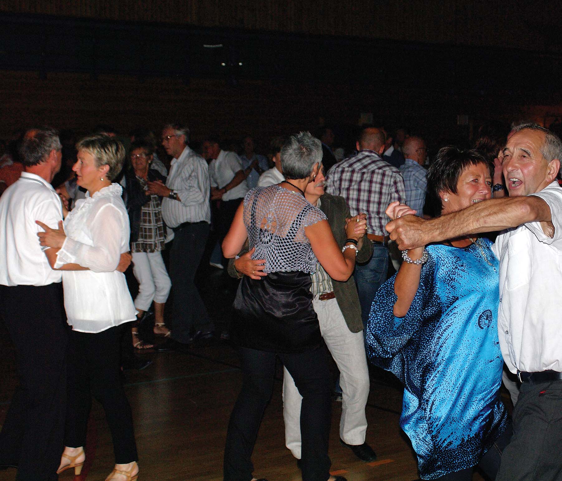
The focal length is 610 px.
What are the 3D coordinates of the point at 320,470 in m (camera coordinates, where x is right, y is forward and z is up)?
(0.18, 2.75, -1.03)

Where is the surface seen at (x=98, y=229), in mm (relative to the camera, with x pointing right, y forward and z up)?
(-853, 2871, 53)

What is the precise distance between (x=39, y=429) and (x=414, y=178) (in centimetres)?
380

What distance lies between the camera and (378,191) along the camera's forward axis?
15.0ft

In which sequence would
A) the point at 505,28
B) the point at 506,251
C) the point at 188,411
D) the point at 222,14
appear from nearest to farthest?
1. the point at 506,251
2. the point at 188,411
3. the point at 222,14
4. the point at 505,28

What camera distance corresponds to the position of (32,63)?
40.1 feet

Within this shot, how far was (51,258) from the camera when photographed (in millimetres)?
2785

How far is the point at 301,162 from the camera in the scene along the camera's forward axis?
2.79 meters

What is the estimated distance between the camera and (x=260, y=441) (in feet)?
11.7

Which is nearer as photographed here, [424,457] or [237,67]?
[424,457]

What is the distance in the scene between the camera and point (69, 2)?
474 inches

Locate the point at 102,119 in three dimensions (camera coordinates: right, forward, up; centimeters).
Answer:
(-375, 1288, 255)

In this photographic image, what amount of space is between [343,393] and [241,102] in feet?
39.0

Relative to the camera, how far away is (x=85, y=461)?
331 cm

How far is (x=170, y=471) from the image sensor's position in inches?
126

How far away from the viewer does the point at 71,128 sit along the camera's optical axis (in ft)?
40.7

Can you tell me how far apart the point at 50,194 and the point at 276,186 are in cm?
106

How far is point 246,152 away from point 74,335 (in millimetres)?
9117

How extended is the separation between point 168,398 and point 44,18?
998 cm

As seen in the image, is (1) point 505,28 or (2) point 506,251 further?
(1) point 505,28

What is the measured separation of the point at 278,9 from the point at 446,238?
13.1 meters

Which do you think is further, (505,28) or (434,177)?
(505,28)

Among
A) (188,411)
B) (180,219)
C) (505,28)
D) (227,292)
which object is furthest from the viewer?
(505,28)
